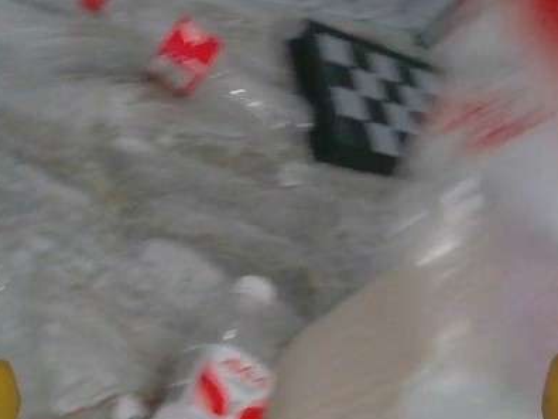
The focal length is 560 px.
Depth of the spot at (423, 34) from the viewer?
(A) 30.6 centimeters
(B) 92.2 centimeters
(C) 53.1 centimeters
B

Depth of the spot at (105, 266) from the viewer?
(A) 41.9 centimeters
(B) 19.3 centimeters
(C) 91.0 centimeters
A

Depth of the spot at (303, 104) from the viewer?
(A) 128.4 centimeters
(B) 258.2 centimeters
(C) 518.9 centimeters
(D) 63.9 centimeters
D

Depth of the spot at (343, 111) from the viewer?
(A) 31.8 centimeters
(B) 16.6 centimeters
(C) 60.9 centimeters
C

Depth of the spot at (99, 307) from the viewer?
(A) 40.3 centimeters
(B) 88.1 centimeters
A

